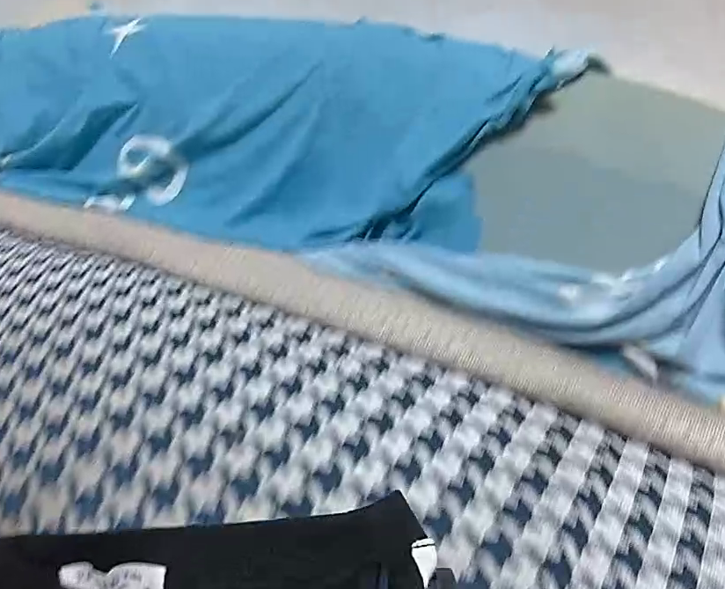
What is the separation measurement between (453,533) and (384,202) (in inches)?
8.32

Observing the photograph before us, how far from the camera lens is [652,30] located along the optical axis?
38.1 cm

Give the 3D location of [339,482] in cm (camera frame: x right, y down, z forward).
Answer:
(-1.0, 7.7, 26.3)

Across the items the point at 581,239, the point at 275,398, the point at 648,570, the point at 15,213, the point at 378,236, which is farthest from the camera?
the point at 15,213

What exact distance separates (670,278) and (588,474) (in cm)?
11.5

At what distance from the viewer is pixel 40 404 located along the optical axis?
0.300 meters

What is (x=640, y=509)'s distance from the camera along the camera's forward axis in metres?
0.257

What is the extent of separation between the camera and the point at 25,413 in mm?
292

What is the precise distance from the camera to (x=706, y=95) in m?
0.372

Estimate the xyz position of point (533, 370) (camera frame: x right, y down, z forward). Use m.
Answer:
(0.089, 0.038, 0.332)

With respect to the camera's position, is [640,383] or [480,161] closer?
[640,383]

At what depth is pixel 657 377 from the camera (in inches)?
12.70

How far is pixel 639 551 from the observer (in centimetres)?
23.3

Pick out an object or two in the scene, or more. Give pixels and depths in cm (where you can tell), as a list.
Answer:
- black garment (185, 572): 17.9 cm
- houndstooth mattress (483, 451): 28.5 cm
- small white label (113, 580)

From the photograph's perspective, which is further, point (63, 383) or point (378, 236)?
point (378, 236)

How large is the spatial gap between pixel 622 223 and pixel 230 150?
0.868ft

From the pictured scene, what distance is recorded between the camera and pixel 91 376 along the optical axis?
0.321 metres
